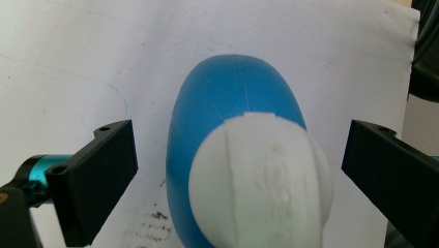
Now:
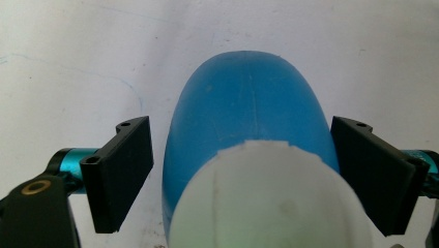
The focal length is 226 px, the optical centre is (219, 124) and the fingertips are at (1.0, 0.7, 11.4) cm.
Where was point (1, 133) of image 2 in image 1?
out of view
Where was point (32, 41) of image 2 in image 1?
[13, 41]
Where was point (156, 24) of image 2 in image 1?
[143, 31]
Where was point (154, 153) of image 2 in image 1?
[138, 155]
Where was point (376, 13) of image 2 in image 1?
[340, 33]
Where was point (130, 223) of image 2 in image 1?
[111, 226]
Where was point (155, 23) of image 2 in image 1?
[143, 30]
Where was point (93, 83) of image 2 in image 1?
[77, 85]
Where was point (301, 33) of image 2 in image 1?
[278, 46]
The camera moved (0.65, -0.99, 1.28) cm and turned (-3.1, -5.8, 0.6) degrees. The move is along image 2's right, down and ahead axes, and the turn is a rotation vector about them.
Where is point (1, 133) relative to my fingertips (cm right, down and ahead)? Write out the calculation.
Match in image 1: out of view, so can't triangulate
Depth by eye ~ 23.3 cm
Right of the camera ~ -22.7 cm
Down from the camera ~ 1.0 cm
From the fingertips = (right, down, depth) - fingertips = (-22.7, 1.0, 23.3) - (1.0, 0.7, 11.4) = (-23.7, 0.3, 11.9) cm
Between the fingers? no
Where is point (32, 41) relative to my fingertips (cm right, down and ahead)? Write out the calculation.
Match in image 1: (13, 41)
Lens distortion: small
Corrected for the turn = (13, 41) rotated by (3.1, 5.8, -0.6) degrees = (47, 36)
Parallax in x = 47 - 32 = 15 px
Pixels from centre = 47 - 219 = -172 px
Depth = (focal length * move right - pixels from centre * move ahead) / parallax = (226 * 0.65 - (-172) * 1.28) / 15 = (146.9 - (-220.16)) / 15 = 367.06 / 15 = 24.5 cm
Right of the camera ~ -20.5 cm
Down from the camera ~ -9.1 cm
From the fingertips = (right, down, depth) - fingertips = (-20.5, -9.1, 24.5) - (1.0, 0.7, 11.4) = (-21.5, -9.8, 13.1) cm
Between the fingers? no
